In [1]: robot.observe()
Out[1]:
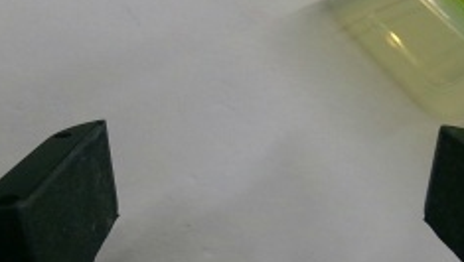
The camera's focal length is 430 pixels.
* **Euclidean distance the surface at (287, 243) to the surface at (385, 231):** 0.039 m
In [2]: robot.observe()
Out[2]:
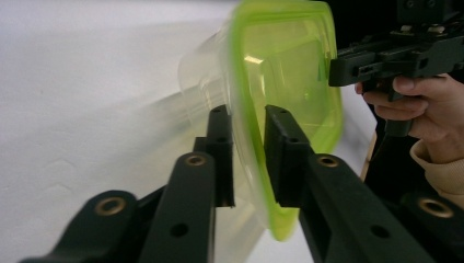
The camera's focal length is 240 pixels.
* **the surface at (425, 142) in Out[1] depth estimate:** 0.177 m
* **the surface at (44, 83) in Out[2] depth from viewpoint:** 0.114 m
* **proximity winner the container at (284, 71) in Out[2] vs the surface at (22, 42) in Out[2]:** the surface at (22, 42) in Out[2]
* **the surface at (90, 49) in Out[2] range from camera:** 0.136 m
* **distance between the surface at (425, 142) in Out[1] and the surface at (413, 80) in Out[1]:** 0.036 m
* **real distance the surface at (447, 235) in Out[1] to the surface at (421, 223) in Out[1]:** 0.061 m
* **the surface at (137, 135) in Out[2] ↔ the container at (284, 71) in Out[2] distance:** 0.107 m
